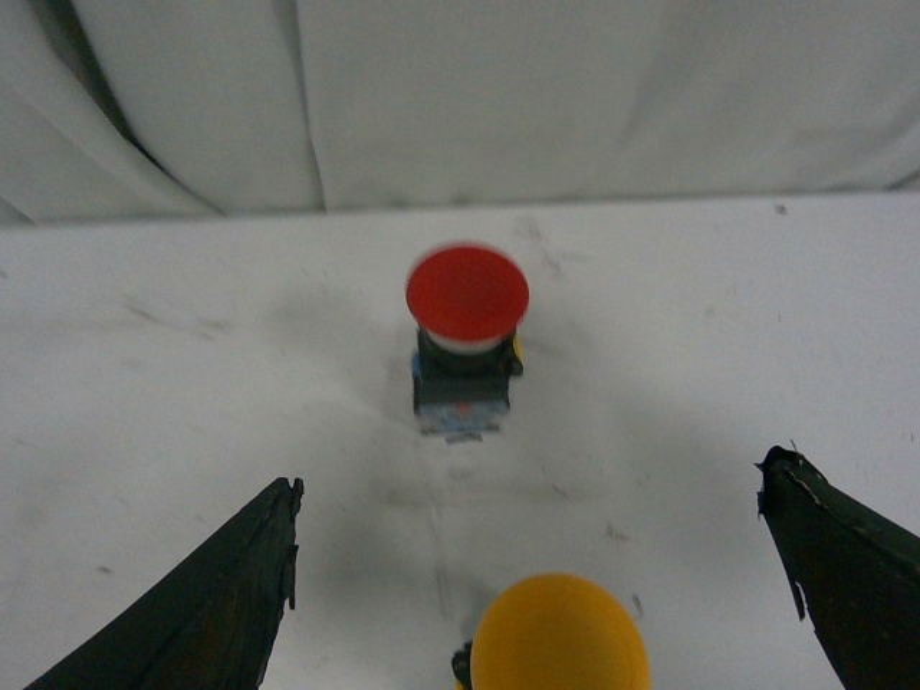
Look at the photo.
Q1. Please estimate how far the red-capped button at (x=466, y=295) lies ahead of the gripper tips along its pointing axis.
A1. In the gripper's forward direction, the gap from the tips to the red-capped button at (x=466, y=295) measures 0.084 meters.

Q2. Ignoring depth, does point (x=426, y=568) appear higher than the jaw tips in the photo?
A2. No.

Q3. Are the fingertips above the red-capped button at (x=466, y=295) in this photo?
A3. No.

